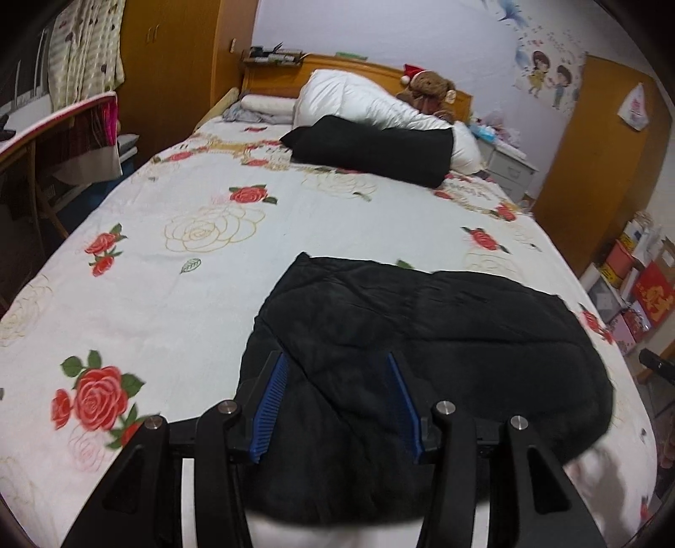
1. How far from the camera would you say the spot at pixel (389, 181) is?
approximately 715 millimetres
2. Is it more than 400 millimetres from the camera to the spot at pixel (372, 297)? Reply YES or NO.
NO
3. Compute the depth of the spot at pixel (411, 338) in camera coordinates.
approximately 206 millimetres
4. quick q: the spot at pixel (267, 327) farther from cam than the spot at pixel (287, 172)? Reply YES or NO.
NO
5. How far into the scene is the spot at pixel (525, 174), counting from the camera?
approximately 1161 millimetres
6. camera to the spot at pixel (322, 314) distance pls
approximately 218 millimetres
